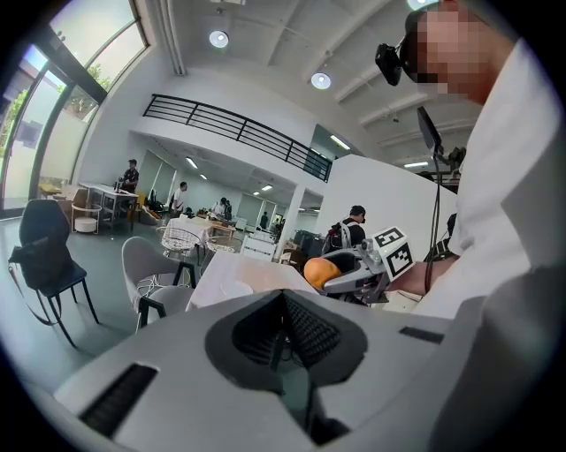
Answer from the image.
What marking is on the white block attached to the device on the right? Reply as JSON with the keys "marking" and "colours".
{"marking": "square fiducial-style patterns", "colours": ["black", "white"]}
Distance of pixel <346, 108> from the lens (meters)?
3.92
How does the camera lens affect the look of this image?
Fisheye distortion with dark corners
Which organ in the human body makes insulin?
The pancreas
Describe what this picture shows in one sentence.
A wide-angle view from a gripper shows a large, bright workspace with chairs, tables and several people, including someone in white close by on the right and another gripper device near a round orange object.
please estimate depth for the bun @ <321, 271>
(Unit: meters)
0.24
